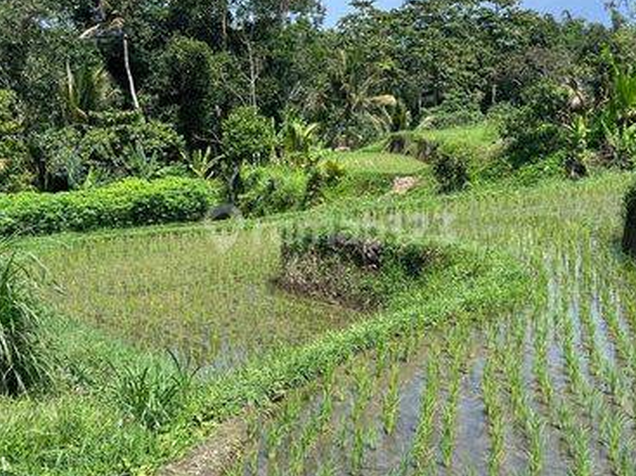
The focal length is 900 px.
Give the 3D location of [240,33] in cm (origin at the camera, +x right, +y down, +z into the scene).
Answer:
(-223, -586, 2578)

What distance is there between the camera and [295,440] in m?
5.24

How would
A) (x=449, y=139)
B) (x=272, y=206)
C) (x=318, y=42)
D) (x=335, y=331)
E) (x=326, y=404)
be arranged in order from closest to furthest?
1. (x=326, y=404)
2. (x=335, y=331)
3. (x=272, y=206)
4. (x=449, y=139)
5. (x=318, y=42)

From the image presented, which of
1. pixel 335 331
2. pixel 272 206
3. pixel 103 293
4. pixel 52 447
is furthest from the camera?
pixel 272 206

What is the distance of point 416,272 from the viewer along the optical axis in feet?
32.1

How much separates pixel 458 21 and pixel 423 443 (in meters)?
33.9

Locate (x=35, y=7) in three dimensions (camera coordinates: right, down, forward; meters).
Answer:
(-6.53, -5.33, 20.86)

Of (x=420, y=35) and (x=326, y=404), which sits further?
(x=420, y=35)

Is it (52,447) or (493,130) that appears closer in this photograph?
(52,447)

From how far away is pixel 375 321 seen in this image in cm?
760

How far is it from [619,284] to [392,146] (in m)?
19.8

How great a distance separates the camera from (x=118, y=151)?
2187 cm

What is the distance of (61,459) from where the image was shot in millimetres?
4434

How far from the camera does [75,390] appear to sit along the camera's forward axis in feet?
20.1

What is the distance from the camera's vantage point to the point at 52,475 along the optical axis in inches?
168

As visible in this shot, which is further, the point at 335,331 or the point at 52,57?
the point at 52,57

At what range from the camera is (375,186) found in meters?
22.0

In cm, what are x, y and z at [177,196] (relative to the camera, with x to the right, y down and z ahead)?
(-274, -81, 1761)

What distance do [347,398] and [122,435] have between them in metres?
1.76

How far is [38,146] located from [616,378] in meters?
17.5

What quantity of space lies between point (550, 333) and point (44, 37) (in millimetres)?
17246

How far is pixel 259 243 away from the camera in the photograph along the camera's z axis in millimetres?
13436

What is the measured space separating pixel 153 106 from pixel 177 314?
16.0 metres
